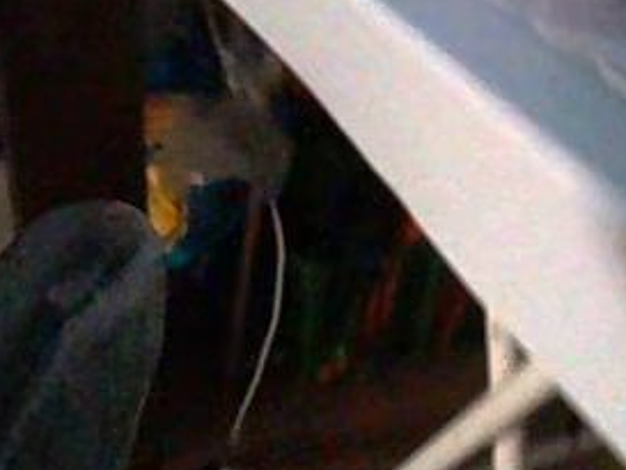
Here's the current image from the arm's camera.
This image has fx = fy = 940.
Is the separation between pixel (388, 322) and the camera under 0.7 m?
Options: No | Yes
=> No
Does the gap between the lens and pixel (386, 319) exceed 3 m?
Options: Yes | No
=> No
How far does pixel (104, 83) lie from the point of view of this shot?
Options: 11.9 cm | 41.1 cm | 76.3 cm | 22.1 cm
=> 41.1 cm
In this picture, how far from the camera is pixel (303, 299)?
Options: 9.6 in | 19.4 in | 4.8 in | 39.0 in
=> 39.0 in
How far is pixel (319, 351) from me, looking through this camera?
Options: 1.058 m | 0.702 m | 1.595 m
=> 1.058 m
